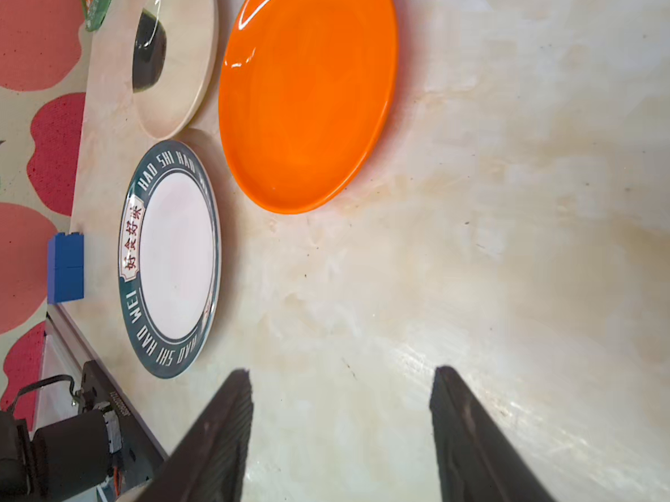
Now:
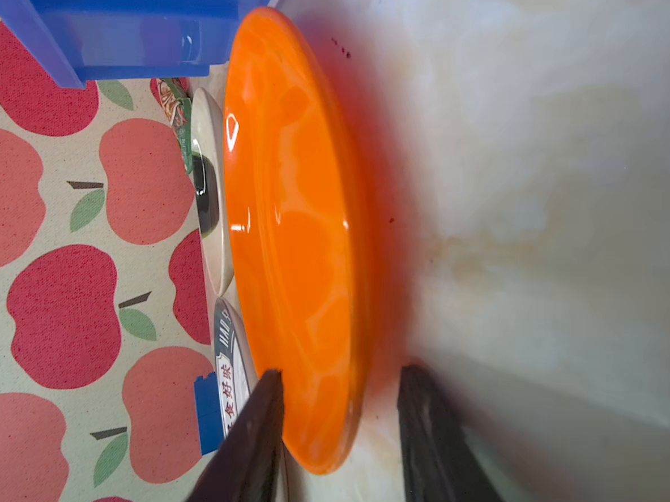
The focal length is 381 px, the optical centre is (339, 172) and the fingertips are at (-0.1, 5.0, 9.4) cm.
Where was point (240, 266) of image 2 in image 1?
[227, 90]
